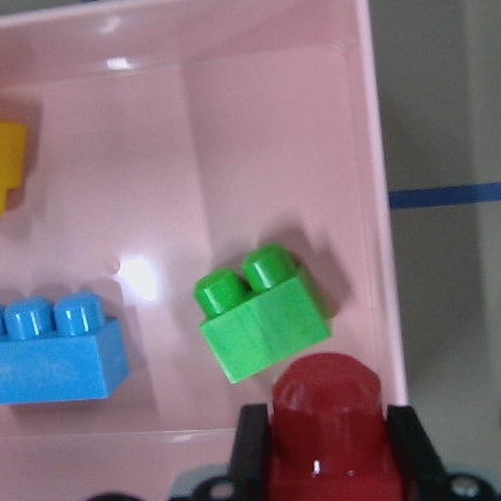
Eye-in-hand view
### Where does the box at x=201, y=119 sit, left or right, with respect to the gripper?
left

### how far to the blue brick from the fingertips
Use centimetres.
around 19.6 cm

### Checking: how far is the box from my camera right now? Use centimetres.
around 28.9 cm

